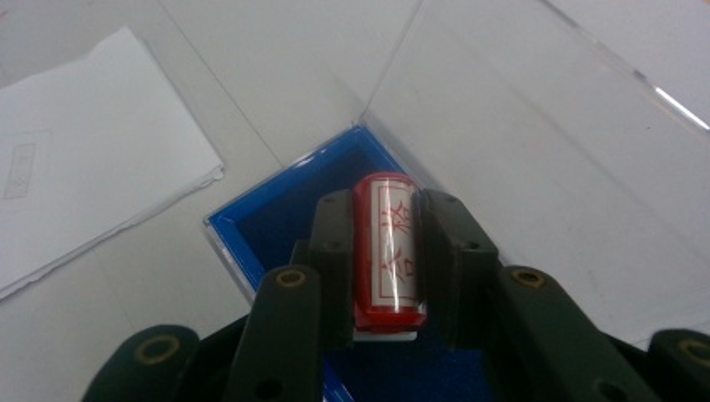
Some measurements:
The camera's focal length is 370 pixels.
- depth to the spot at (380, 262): 89 mm
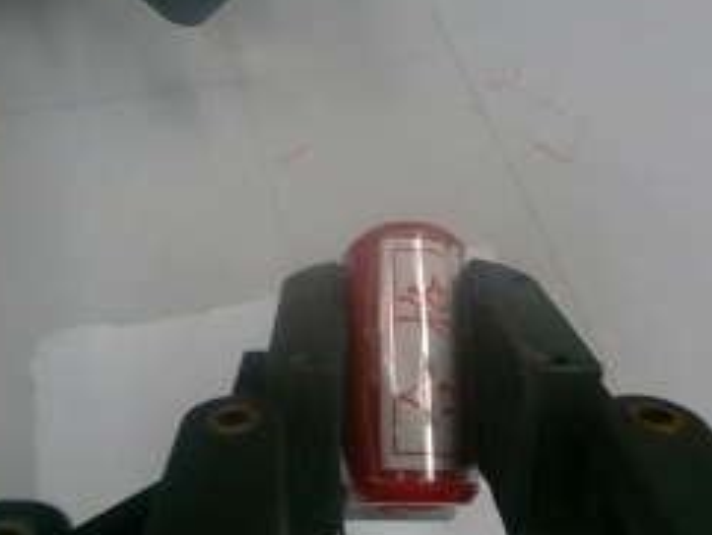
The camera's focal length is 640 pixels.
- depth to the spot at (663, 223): 245 mm
